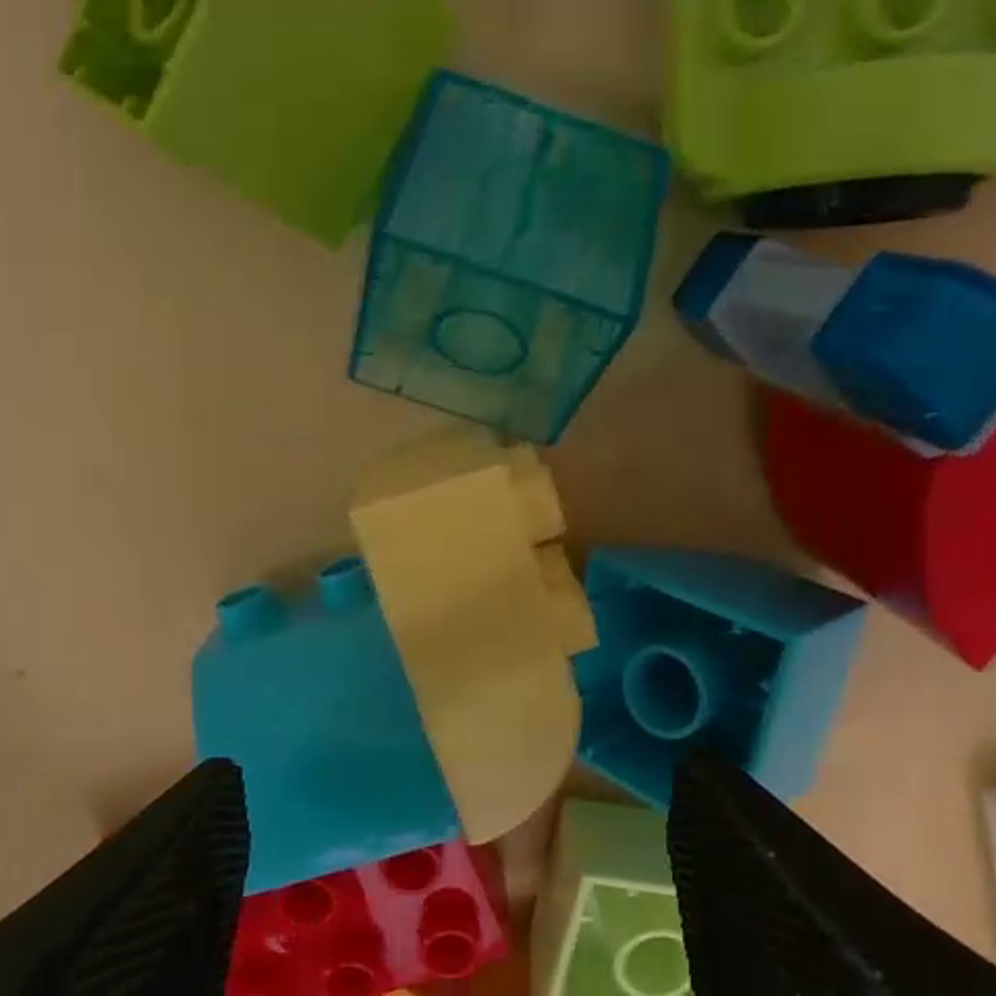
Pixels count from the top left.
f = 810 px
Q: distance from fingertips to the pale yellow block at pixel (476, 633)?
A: ~2.0 cm
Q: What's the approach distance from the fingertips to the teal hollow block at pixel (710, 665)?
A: ~2.3 cm
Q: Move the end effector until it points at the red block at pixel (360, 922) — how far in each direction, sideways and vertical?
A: Left 1.5 cm; down 3.7 cm
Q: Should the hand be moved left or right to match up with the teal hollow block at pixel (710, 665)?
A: Right
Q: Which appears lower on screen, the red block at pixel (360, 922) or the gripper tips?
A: The red block at pixel (360, 922)
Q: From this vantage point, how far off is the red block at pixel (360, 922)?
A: ~12.1 cm
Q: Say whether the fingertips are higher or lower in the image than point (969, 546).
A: Lower
